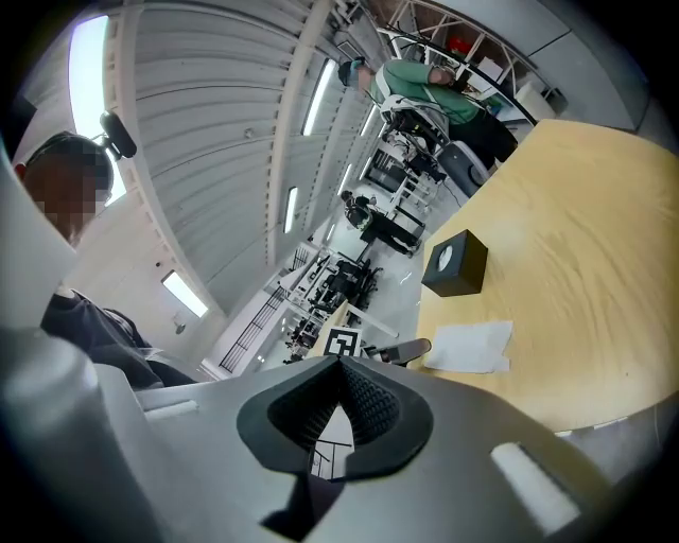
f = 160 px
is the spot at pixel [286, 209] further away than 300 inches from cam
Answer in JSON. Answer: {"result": false}
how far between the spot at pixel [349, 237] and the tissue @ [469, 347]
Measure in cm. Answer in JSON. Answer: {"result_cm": 450}
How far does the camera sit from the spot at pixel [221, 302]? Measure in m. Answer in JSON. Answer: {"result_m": 2.97}
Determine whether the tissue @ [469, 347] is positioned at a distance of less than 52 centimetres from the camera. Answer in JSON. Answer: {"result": true}
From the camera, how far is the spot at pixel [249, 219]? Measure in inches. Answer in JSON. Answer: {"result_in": 103}
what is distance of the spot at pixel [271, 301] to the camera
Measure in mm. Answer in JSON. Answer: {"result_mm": 4160}
